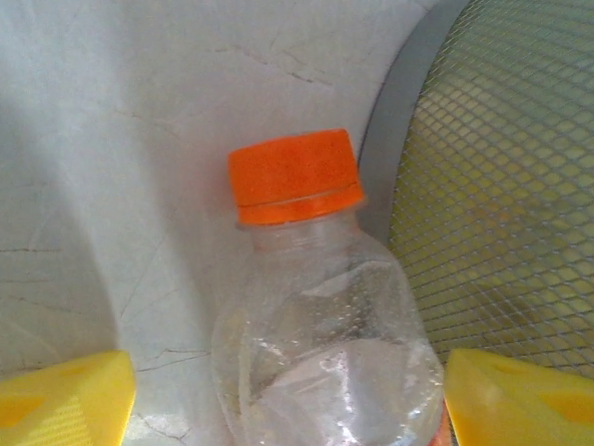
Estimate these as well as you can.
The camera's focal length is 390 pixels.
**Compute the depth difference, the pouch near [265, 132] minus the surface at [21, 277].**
The camera can't see the pouch from here.

**How far into the scene is the surface at [93, 384], counting from the camera?**
I'd say 2.9 inches.

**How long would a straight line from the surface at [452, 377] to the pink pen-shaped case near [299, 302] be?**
The camera can't see the pink pen-shaped case from here.

**At which pixel can you see the bin, and how far away, in inches?**
[511, 180], 3.9 inches

